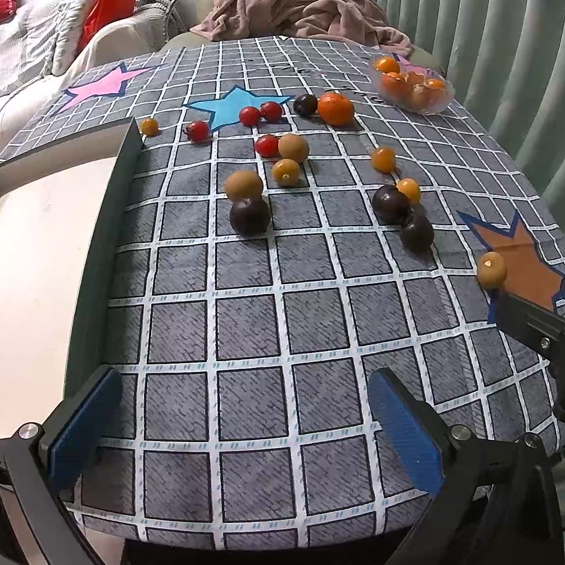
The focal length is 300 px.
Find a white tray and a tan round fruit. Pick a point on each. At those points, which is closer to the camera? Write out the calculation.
White tray: pixel (7, 331), depth ~ 16.3 cm
Tan round fruit: pixel (244, 184), depth ~ 19.3 cm
Compare the depths: 16.3 < 19.3
Closer: white tray
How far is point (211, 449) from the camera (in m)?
0.128
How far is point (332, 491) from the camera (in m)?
0.111
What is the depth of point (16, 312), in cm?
17.0
